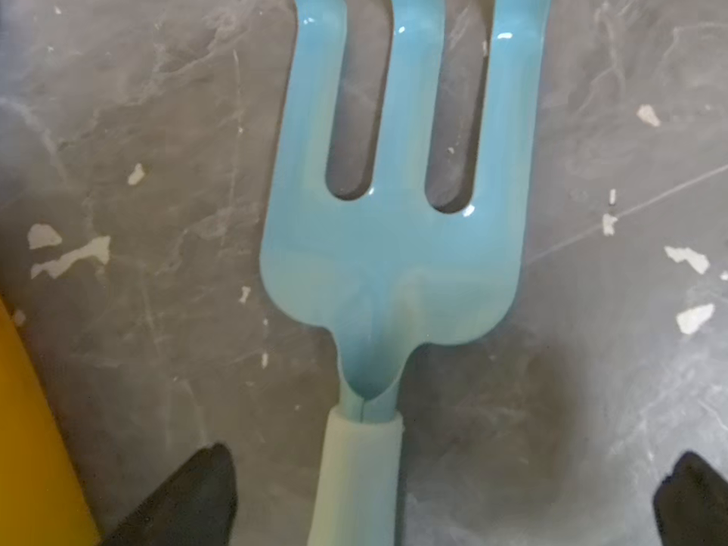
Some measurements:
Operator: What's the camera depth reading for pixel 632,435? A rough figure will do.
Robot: about 123 millimetres
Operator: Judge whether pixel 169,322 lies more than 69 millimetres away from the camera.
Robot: yes
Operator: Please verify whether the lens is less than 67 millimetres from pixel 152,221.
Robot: no
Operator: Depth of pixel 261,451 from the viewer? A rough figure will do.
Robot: about 143 millimetres
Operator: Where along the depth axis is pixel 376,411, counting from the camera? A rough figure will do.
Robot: about 136 millimetres
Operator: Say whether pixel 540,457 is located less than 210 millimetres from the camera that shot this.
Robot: yes
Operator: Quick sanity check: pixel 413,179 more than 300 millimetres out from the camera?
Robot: no
